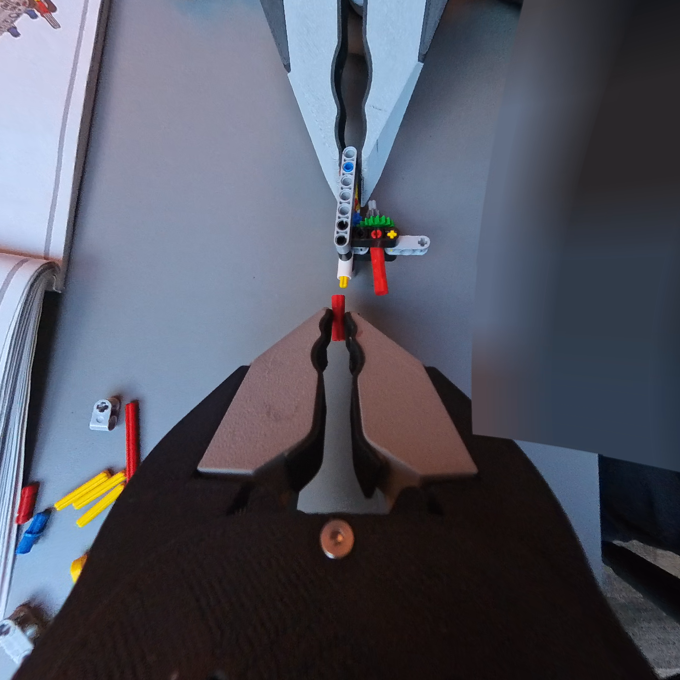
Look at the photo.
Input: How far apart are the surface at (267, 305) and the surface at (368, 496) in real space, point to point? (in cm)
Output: 11.9
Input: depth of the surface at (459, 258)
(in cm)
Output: 19.4
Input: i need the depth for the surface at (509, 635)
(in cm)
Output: 4.0
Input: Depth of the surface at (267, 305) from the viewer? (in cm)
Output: 16.6
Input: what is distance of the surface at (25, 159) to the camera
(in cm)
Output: 14.9
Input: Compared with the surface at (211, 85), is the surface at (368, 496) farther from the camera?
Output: No.
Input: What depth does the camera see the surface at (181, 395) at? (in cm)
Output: 15.1
